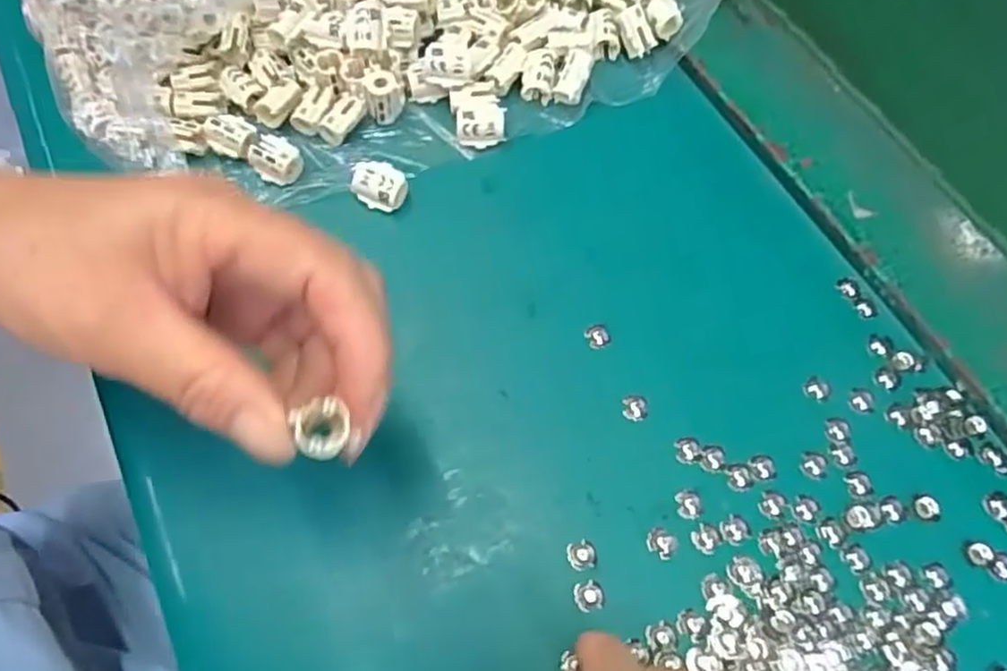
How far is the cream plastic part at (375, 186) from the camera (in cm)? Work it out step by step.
Opposite edges: (349, 186), (408, 186)
True size ≈ 2.6 cm
Size in the image = 408 - 349 = 59 px
Focal length ≈ 700 px
Distance from the camera = focal length · true size / size in the image = 700 · 2.6 / 59 = 30.8 cm
